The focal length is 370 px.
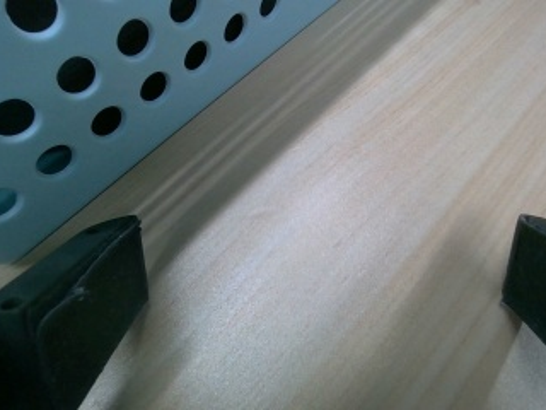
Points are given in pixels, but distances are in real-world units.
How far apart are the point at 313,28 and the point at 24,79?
10.3cm

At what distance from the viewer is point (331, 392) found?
87mm

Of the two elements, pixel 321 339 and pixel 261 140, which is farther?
pixel 261 140

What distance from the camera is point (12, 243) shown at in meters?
0.095

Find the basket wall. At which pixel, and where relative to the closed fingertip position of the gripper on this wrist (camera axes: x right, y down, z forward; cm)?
[29,110], offset (-6.5, -2.7, -3.4)

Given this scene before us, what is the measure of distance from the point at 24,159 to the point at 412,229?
0.322 feet

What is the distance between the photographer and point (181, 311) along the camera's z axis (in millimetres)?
96

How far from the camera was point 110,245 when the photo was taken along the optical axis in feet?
0.240

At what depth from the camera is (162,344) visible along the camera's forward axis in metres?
0.093

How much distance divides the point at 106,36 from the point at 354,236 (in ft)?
0.254

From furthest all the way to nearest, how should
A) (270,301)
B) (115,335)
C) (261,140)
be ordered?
(261,140)
(270,301)
(115,335)

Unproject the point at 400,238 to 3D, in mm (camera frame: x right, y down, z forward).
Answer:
(36, 9, 103)

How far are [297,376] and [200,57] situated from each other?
90 millimetres

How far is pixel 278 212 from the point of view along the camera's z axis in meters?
0.108

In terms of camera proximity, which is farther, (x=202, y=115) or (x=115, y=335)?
(x=202, y=115)

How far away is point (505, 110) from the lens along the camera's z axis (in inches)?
4.80

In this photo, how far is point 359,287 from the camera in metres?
0.097

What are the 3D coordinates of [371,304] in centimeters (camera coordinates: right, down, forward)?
(2.6, 2.6, 9.5)
